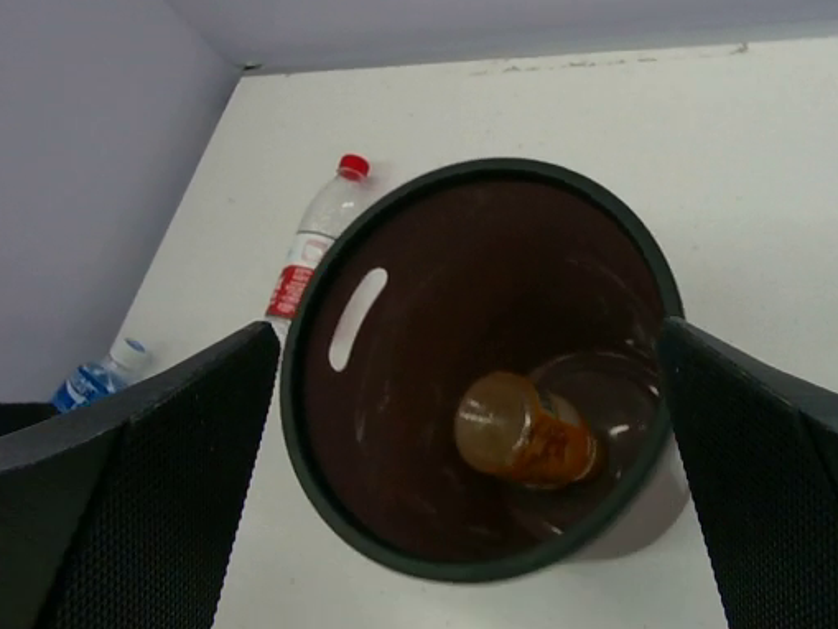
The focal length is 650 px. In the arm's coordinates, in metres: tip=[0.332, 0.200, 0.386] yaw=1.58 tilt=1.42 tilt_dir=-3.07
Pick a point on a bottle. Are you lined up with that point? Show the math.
Bottle: at (522, 433)
Going straight down, the gripper lands at: (687, 523)
Error right in the picture: about -0.064 m
Error up in the picture: about 0.034 m
Picture right, in the arm's axes = (cos(yaw), sin(yaw)) = (cos(1.58), sin(1.58)) = (-0.009, 1.000)
Picture up, in the arm's axes = (-sin(yaw), cos(yaw)) = (-1.000, -0.009)
Move = error right * picture right + error up * picture up = -0.064 * (-0.009, 1.000) + 0.034 * (-1.000, -0.009) = (-0.033, -0.064) m
Target = tip + move = (0.332, 0.200) + (-0.033, -0.064) = (0.299, 0.136) m
Distance to move = sqrt((-0.033)^2 + (-0.064)^2) = 0.072 m
Lined up (within 0.02 m)? 0.072 >= 0.02, so no
